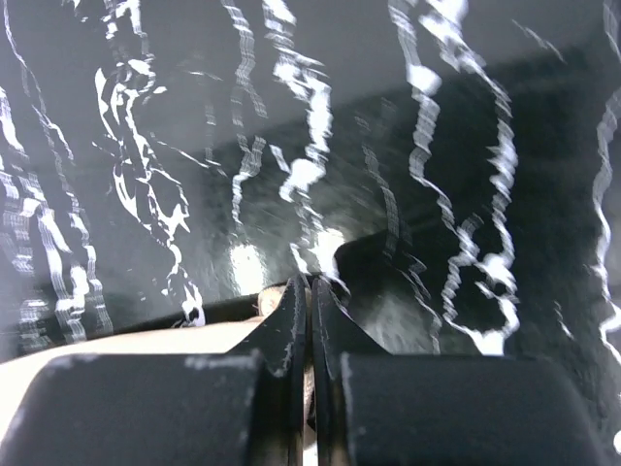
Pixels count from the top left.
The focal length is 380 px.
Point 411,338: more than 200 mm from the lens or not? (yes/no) No.
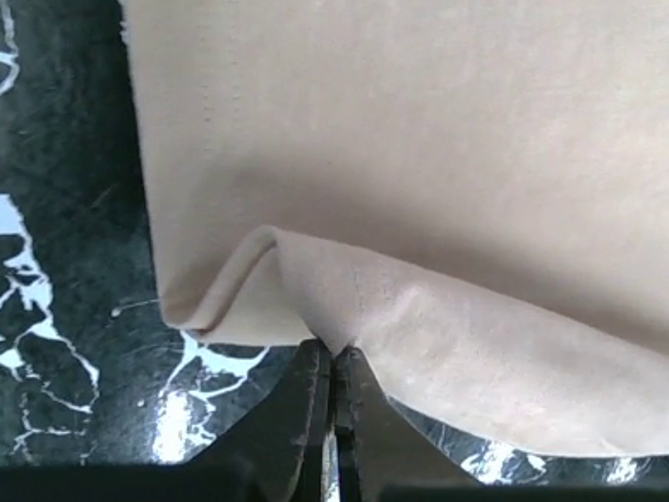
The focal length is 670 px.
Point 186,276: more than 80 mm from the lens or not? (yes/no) Yes.
